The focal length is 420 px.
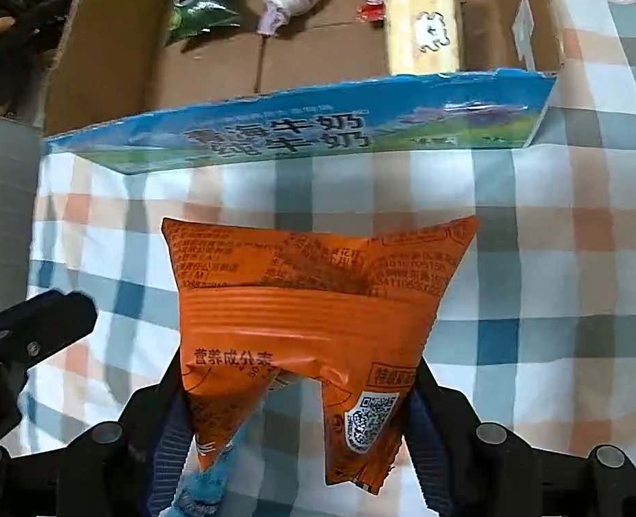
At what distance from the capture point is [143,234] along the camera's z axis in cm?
33.5

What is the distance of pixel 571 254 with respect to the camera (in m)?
0.247

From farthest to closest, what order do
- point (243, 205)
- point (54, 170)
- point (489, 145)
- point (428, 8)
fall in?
1. point (54, 170)
2. point (243, 205)
3. point (489, 145)
4. point (428, 8)

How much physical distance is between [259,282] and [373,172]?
0.684 feet

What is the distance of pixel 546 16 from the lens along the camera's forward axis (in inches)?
6.90

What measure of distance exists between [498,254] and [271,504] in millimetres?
236

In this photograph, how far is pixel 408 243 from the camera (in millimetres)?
99

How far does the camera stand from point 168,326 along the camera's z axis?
1.035 feet

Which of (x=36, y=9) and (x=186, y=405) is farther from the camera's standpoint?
(x=36, y=9)

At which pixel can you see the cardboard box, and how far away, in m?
(300, 117), 0.230 m

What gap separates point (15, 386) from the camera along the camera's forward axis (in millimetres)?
95

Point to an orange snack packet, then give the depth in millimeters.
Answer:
(307, 311), 91 millimeters

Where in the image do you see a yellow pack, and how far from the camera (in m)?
(421,15), 0.212 m

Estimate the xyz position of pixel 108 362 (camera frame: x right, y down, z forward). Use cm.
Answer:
(-18.0, 9.2, 32.8)

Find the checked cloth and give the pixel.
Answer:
(609, 256)

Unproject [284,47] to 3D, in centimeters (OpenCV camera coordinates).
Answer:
(-2.7, -17.5, 32.2)

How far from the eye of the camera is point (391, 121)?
0.231 metres

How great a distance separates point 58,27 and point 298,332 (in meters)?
1.918

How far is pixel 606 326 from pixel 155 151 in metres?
0.337

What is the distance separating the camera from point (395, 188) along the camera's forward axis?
0.931ft

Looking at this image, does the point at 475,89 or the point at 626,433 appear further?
the point at 626,433
